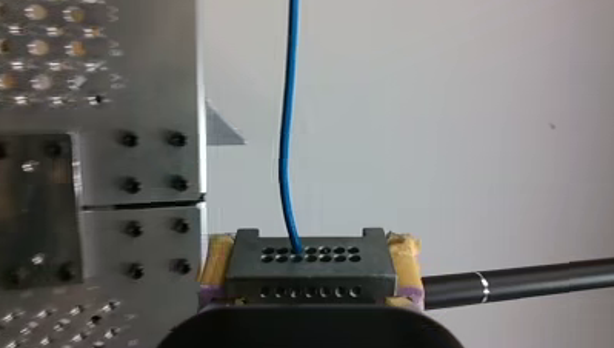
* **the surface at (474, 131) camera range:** 63.1 centimeters
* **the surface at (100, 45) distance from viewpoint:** 28.7 centimeters
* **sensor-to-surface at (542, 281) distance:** 45.0 centimeters
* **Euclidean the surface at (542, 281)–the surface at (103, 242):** 39.4 centimeters
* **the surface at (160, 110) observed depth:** 30.3 centimeters
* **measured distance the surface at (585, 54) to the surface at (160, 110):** 61.1 centimeters
